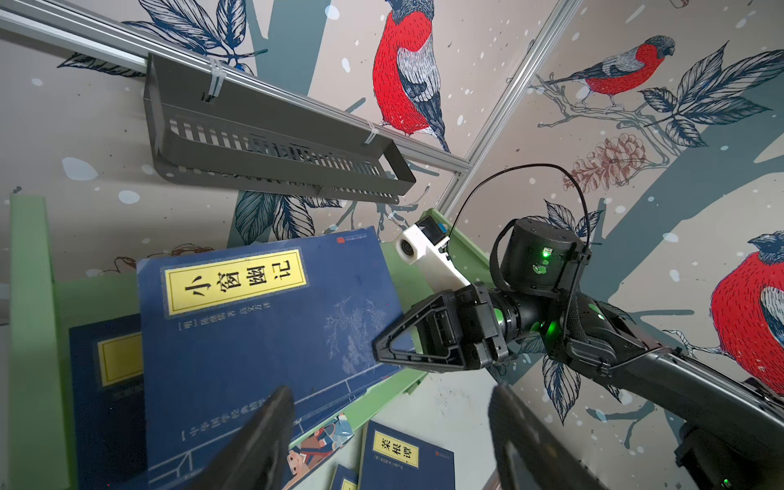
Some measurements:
The cartoon-cover book at pixel (319, 446) or the yellow label at pixel (208, 284), farther from camera? Use a full sentence. -> Between the cartoon-cover book at pixel (319, 446) and the yellow label at pixel (208, 284), the one lying at greater depth is the cartoon-cover book.
How wide is the yellow label at pixel (208, 284) where the fingers would close on it in m? Use a full sentence. -> The width across the yellow label at pixel (208, 284) works out to 0.029 m.
How far away from the viewer does the cover at pixel (259, 317) sit in m? Use a full sentence. -> The distance from the camera to the cover at pixel (259, 317) is 0.202 m.
